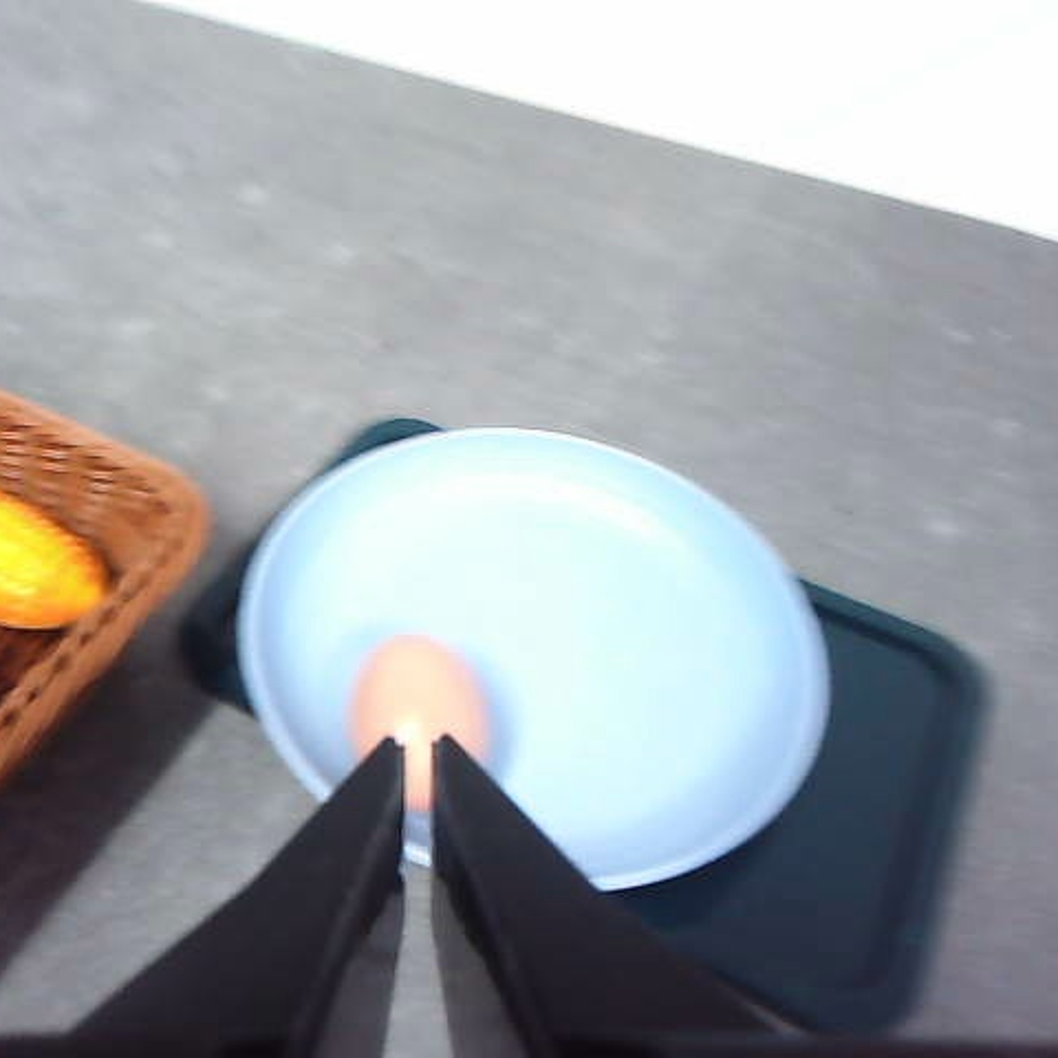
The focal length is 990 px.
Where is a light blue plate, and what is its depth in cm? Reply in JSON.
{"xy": [638, 633], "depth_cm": 37.1}
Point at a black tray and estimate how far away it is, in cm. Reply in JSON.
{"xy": [814, 915], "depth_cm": 30.8}
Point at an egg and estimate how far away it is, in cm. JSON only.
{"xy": [417, 695], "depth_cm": 30.6}
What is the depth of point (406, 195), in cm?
60.1
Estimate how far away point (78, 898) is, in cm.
30.8
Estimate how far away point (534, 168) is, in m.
0.627
